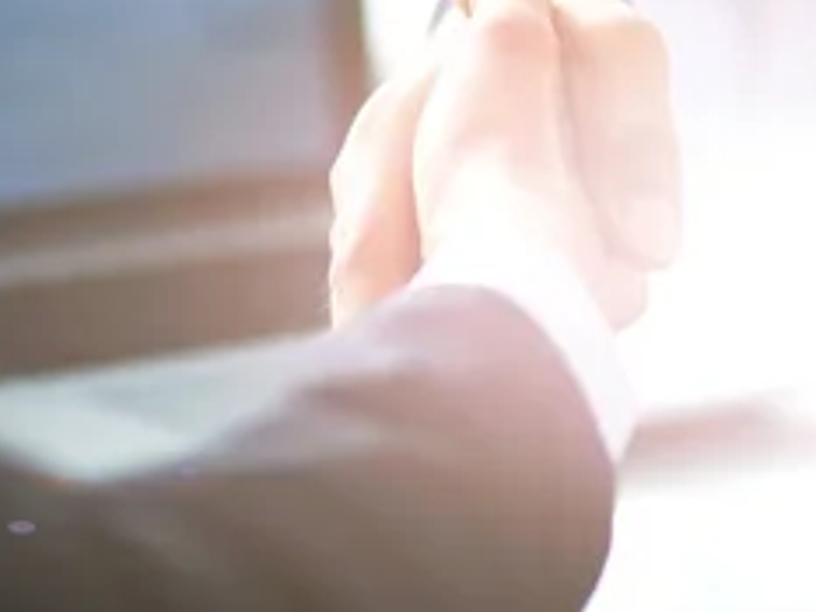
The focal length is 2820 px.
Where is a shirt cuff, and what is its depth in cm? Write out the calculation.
Position in the image: (555, 319)
Edges: (474, 246), (639, 414)
Span in the image = √((639 − 474)² + (414 − 246)²) = 235 px
Actual span ≈ 7.5 cm
Depth = focal length × actual span ÷ span in the image = 2820 × 7.5 ÷ 235 = 90.0 cm
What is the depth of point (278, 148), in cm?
108.7
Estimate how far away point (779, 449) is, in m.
1.265
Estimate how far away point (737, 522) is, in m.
1.206
